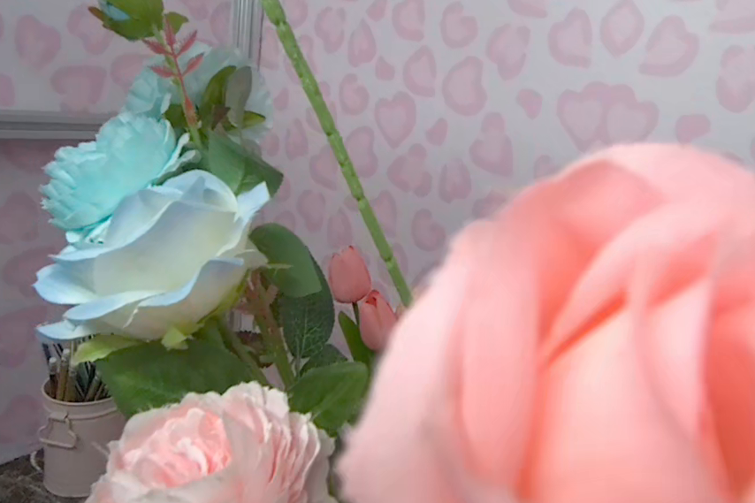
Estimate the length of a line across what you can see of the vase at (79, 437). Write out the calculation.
Physical size ~ 11.3 cm
Opposite edges: (73, 498), (84, 402)
Apparent size = sqrt((84 - 73)**2 + (498 - 402)**2) = 97 px
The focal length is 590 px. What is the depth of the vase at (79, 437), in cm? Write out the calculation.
Distance from the camera = focal length * physical size / apparent size = 590 * 11.3 / 97 = 68.7 cm
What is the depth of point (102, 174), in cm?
24.7
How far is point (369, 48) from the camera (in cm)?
86.1
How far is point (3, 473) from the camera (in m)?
0.72
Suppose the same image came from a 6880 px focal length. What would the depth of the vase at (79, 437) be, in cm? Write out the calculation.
Distance from the camera = focal length * physical size / apparent size = 6880 * 11.3 / 97 = 801.5 cm
